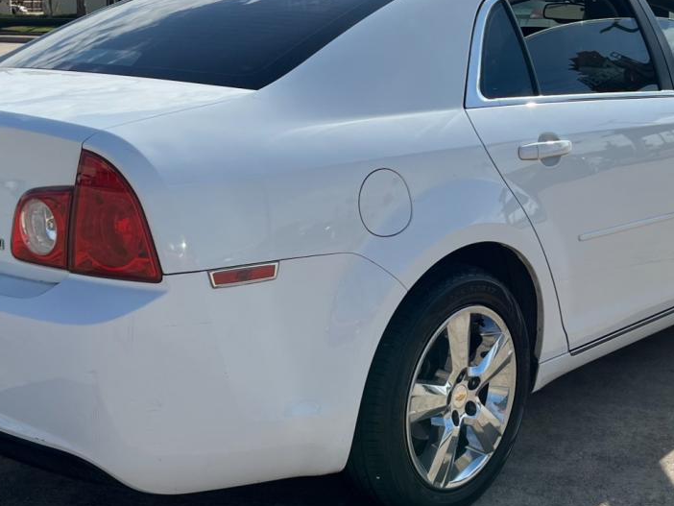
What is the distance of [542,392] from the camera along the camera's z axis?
4.51m

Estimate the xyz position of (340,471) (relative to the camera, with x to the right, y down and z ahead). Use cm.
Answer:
(1, 64, 326)

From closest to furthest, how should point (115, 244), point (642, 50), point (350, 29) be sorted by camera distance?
point (115, 244)
point (350, 29)
point (642, 50)

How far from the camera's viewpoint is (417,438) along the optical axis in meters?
3.21

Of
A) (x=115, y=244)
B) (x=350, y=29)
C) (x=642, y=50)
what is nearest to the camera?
(x=115, y=244)

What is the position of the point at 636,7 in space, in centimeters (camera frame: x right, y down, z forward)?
(111, -91, 416)

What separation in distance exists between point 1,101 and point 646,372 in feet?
9.69

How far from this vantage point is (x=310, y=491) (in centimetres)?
361

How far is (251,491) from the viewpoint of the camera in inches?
143

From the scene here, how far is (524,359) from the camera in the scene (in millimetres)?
3536

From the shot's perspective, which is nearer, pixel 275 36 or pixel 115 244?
pixel 115 244

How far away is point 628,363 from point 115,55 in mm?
2630

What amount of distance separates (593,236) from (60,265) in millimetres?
1818

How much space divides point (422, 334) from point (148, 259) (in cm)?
85

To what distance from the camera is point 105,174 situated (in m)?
2.59

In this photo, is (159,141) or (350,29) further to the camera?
(350,29)

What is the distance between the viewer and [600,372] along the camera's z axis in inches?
187

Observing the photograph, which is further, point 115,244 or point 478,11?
point 478,11

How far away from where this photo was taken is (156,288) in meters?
2.57

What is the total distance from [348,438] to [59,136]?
107 cm

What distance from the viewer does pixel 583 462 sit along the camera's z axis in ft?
12.5

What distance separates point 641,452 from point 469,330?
3.29 feet

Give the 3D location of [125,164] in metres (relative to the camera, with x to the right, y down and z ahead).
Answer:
(-0.48, -0.20, 2.55)
